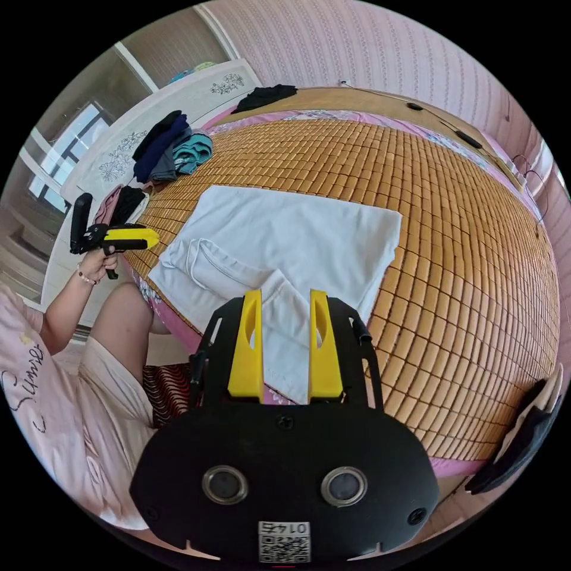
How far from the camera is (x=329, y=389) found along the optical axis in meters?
0.058

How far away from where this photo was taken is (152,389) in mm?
295

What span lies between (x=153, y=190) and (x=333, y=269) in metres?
0.924

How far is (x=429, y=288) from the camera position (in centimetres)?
20.2

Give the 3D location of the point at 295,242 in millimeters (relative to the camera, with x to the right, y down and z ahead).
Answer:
(17, -80, 280)

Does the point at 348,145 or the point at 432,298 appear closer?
the point at 432,298

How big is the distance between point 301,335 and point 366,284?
0.120 meters

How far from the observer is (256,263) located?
0.287 m

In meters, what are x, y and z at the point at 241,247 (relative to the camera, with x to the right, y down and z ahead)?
(-0.083, -0.081, 0.306)

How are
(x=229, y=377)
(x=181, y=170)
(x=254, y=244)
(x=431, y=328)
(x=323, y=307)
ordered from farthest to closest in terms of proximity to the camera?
(x=181, y=170)
(x=254, y=244)
(x=431, y=328)
(x=323, y=307)
(x=229, y=377)

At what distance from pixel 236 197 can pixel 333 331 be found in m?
0.395

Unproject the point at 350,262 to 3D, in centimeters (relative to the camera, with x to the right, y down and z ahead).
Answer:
(10.1, -4.3, 24.6)

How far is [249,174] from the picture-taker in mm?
401

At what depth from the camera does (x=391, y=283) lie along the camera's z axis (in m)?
0.223

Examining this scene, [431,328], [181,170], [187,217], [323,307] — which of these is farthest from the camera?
[181,170]

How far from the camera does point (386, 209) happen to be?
0.792 feet

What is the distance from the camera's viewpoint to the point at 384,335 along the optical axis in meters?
0.205

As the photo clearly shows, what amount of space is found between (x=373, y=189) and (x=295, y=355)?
35.1 cm

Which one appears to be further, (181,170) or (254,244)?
(181,170)

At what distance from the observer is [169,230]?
16.42 inches

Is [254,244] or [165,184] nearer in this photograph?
[254,244]

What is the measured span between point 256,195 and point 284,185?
7.2cm

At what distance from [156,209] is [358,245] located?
73.6 centimetres
